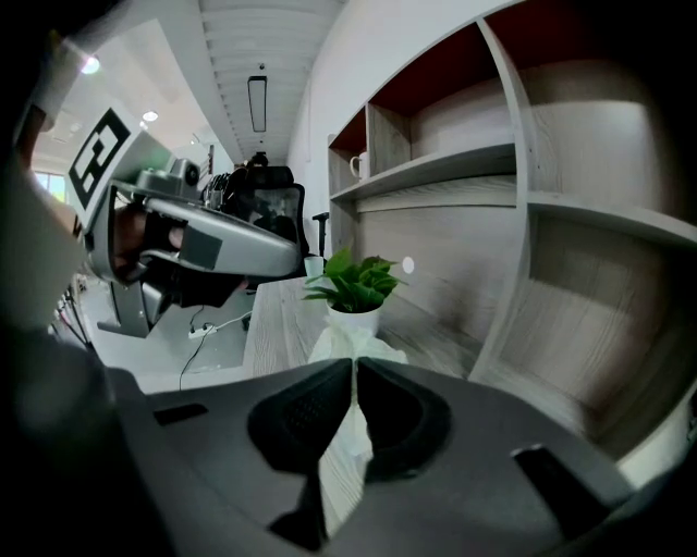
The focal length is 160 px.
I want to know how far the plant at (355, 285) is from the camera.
about 250 millimetres
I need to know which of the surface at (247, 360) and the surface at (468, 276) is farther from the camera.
the surface at (468, 276)
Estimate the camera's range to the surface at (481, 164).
about 176 millimetres
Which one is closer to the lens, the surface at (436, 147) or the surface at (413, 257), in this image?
the surface at (436, 147)
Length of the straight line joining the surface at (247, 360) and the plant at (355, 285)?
about 254 millimetres
